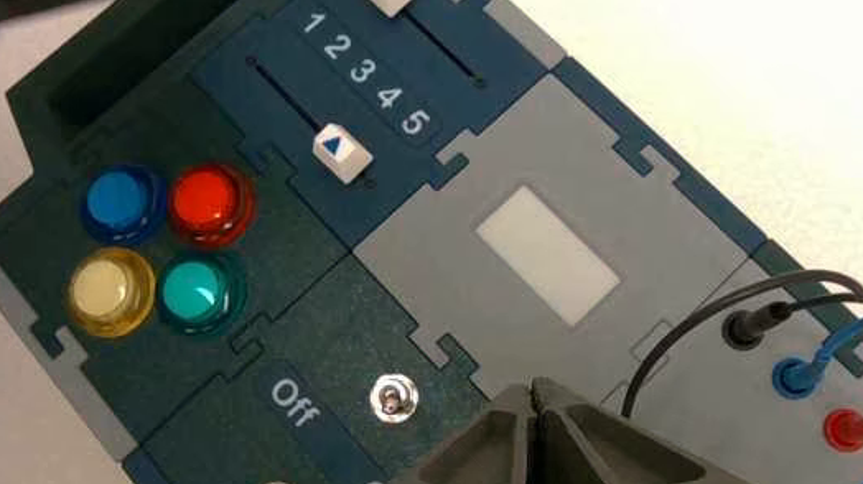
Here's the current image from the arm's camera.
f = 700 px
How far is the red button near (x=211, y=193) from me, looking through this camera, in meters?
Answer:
0.250 m
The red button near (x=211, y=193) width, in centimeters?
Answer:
2.8 cm
